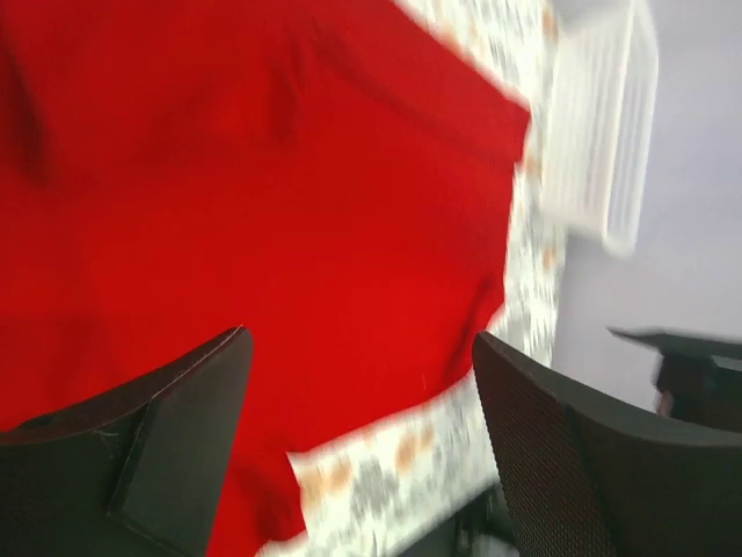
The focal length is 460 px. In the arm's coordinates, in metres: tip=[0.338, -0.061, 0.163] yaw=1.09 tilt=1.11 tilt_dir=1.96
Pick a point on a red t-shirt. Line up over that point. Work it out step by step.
Red t-shirt: at (286, 168)
Where the gripper would land: (146, 295)
Gap right in the image ≈ 0.097 m
Gap up in the image ≈ 0.073 m
Image right, in the arm's axes = (cos(yaw), sin(yaw)) = (cos(1.09), sin(1.09)) = (0.462, 0.887)
Image up, in the arm's axes = (-sin(yaw), cos(yaw)) = (-0.887, 0.462)
Move = gap right × image right + gap up × image up = 0.097 × (0.462, 0.887) + 0.073 × (-0.887, 0.462) = (-0.020, 0.120) m
New position = tip + move = (0.338, -0.061) + (-0.020, 0.120) = (0.318, 0.059) m
Distance to move = √((-0.020)² + 0.120²) = 0.122 m
Already lined up (within 0.02 m)? 0.122 ≥ 0.02, so no
